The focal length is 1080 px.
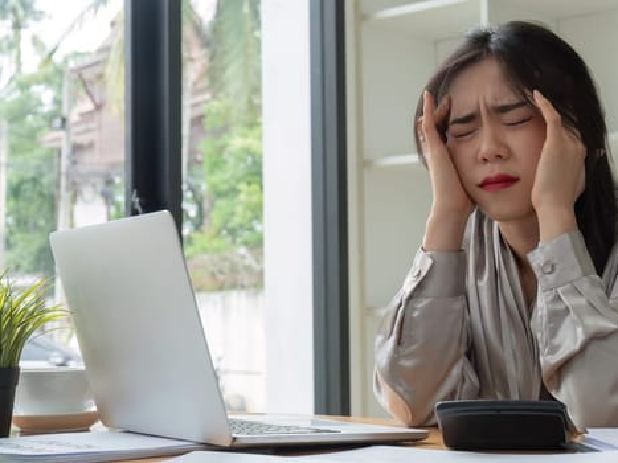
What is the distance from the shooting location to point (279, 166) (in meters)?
3.10

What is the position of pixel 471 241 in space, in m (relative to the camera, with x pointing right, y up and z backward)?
(0.29, -0.02, -1.93)

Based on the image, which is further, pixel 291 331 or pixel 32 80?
pixel 32 80

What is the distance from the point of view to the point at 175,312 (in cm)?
110

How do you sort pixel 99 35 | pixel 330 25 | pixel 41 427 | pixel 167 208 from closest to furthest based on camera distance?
pixel 41 427, pixel 167 208, pixel 330 25, pixel 99 35

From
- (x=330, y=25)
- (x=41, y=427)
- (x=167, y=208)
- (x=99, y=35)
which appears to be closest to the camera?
(x=41, y=427)

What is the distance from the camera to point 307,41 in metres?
3.05

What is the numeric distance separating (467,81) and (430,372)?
1.64 feet

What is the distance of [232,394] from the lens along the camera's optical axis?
375 inches

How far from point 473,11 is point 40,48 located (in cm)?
803

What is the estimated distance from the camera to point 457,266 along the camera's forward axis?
69.4 inches

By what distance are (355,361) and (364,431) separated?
171cm

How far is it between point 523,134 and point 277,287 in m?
1.46

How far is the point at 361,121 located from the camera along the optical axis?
3016 millimetres

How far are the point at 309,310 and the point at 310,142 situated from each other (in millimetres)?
470

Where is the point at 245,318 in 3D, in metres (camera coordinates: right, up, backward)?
(-0.54, -0.74, -9.31)

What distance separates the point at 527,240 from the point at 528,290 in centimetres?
9

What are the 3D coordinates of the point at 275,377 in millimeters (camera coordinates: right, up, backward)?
(-95, -420, -3113)

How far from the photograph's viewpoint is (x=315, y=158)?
9.90 ft

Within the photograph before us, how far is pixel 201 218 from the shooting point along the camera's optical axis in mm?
11143

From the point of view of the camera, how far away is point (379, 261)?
3014 millimetres

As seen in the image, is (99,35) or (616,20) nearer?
(616,20)
